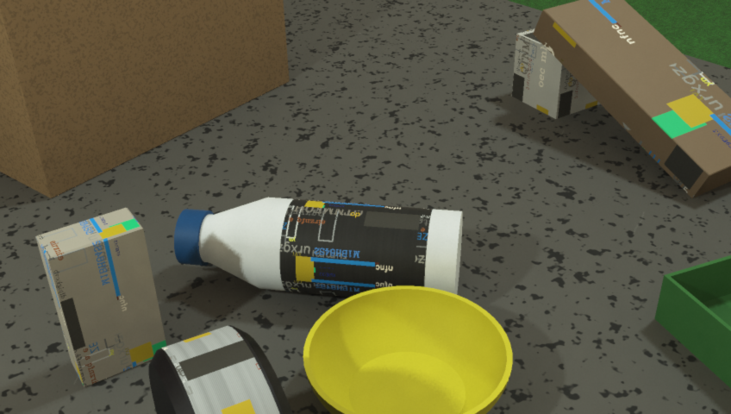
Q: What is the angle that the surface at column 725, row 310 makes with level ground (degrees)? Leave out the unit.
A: 0
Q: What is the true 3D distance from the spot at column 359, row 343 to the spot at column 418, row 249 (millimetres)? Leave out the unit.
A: 54
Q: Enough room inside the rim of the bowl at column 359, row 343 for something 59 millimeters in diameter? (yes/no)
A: yes
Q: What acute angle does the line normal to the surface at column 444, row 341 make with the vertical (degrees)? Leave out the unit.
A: 45
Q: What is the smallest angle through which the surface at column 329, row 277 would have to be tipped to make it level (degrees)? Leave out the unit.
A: 89
